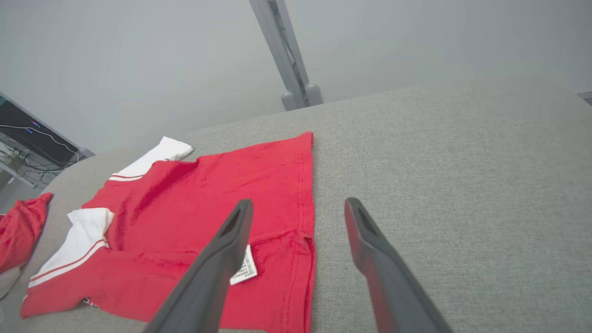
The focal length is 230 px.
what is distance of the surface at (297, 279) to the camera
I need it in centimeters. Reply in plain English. It's 19.2 cm away.
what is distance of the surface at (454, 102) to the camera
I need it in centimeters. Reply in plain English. It's 27.7 cm away.
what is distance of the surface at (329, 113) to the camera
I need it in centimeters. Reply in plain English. It's 34.4 cm away.
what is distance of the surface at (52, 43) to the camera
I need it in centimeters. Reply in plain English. It's 57.2 cm away.
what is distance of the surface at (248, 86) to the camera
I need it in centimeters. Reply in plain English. It's 63.2 cm away.
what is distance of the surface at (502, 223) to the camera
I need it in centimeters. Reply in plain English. It's 18.1 cm away.
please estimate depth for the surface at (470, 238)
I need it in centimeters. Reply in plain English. That's 18.1 cm.
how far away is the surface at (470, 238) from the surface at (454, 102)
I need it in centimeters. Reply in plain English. Estimated: 18.2 cm.
